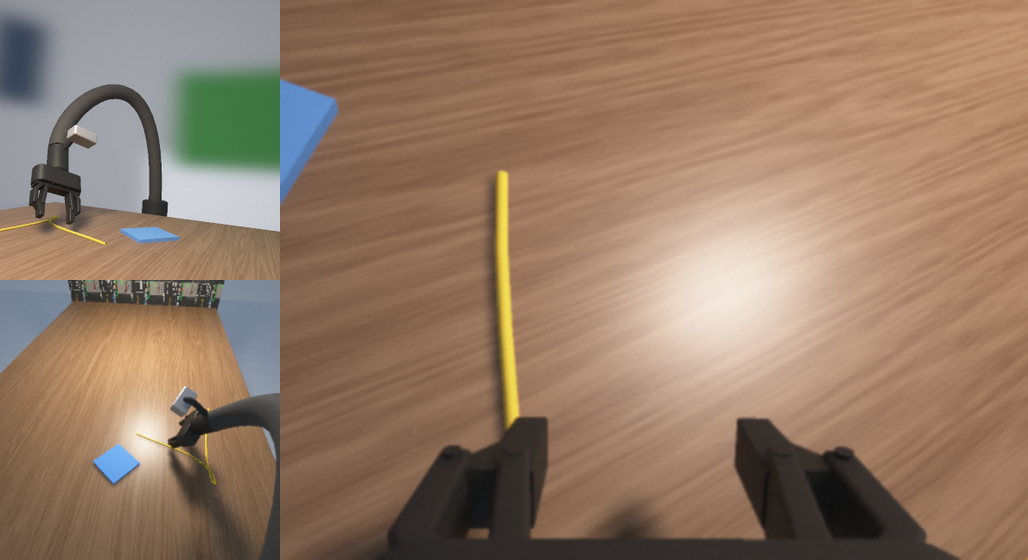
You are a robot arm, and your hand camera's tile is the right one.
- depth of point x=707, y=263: 8.7 inches.
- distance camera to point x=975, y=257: 11.0 inches.
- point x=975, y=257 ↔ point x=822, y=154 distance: 3.7 inches.
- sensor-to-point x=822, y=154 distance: 10.7 inches.
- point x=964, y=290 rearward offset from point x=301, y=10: 2.5 inches.
